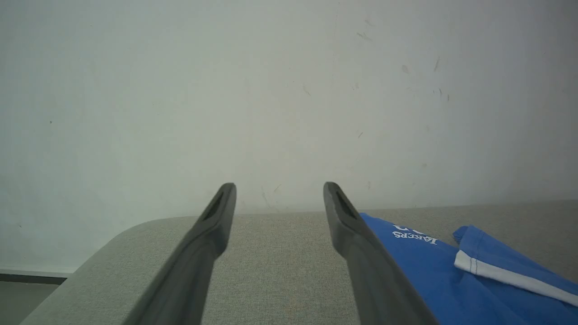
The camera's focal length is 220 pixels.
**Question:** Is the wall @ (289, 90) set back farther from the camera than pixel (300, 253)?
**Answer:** yes

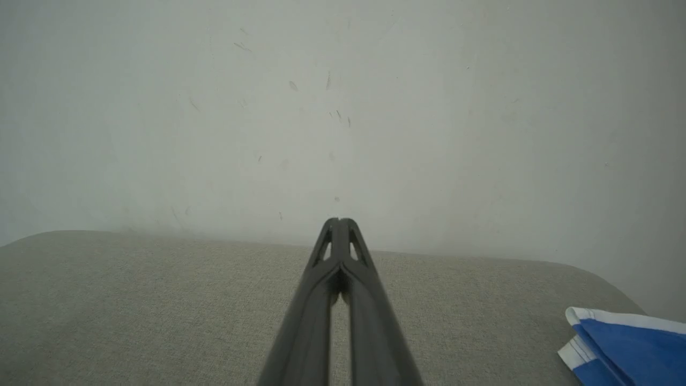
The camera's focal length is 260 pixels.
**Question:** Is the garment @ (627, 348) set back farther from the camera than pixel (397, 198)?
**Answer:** no

